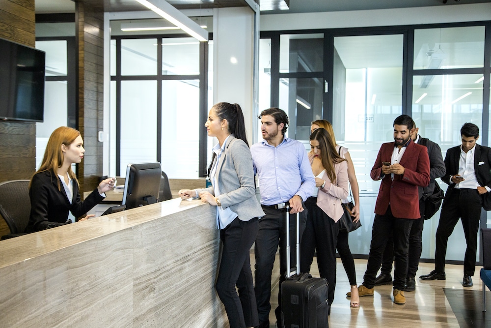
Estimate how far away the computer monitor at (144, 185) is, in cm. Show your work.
Endpoints: (141, 163), (141, 206)
Real span ≈ 26.7 cm
Span in pixels = 206 - 163 = 43 px
Focal length ≈ 460 px
Distance = focal length × real span / span in pixels = 460 × 26.7 / 43 = 285.6 cm
